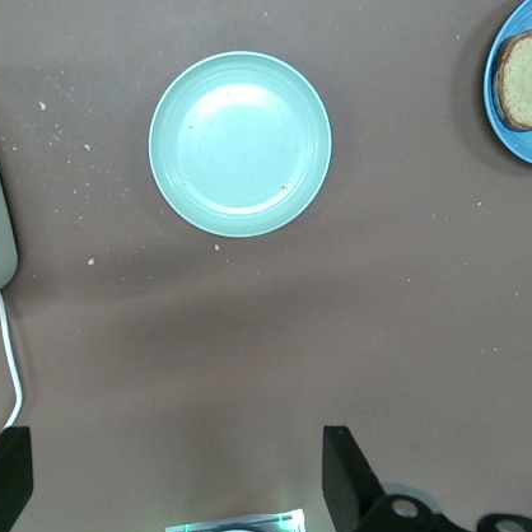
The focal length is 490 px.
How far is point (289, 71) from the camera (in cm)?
51.9
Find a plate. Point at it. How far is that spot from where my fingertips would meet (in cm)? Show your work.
Where the fingertips would meet: at (179, 436), depth ≈ 16.4 cm
Plate: at (241, 126), depth ≈ 54.8 cm
Forward = object depth − fingertip depth = 54.8 − 16.4 = 38.4 cm
Right of the fingertips ≈ 4.5 cm
Down from the fingertips ≈ -19.9 cm
Total distance = √(forward² + right² + down²) = √(38.4² + 4.5² + (-19.9)²) = 43.5 cm
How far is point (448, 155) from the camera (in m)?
0.561
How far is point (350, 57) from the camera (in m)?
0.535
